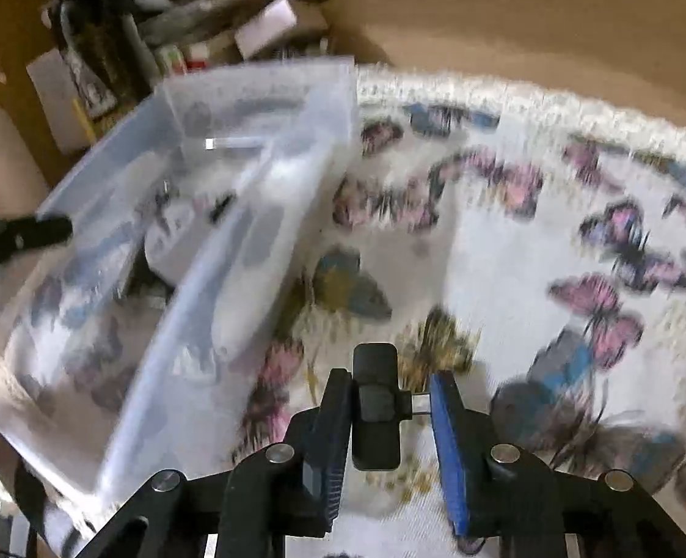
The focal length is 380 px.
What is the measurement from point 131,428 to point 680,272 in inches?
10.72

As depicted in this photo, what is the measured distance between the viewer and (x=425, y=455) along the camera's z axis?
134mm

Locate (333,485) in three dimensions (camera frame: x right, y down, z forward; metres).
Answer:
(-0.003, 0.045, 0.074)

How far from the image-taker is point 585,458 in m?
0.116

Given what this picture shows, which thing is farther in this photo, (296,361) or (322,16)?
(322,16)

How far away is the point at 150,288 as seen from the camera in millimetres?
205

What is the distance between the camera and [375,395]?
0.117 metres

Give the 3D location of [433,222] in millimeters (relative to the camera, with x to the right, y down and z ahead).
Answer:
(52, -33, 213)

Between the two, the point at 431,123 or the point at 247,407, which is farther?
the point at 431,123

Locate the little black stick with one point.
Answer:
(377,406)

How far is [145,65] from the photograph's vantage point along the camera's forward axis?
31.8 centimetres

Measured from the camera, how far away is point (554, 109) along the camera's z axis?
257 mm

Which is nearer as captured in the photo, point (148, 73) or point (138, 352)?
point (138, 352)

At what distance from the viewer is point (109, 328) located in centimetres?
20.3

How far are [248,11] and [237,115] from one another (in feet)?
0.466

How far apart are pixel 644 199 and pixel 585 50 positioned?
0.184 meters

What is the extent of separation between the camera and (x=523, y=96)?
0.265m

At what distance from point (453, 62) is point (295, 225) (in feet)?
0.916

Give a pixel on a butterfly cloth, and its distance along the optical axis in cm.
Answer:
[612,228], 18.8 cm
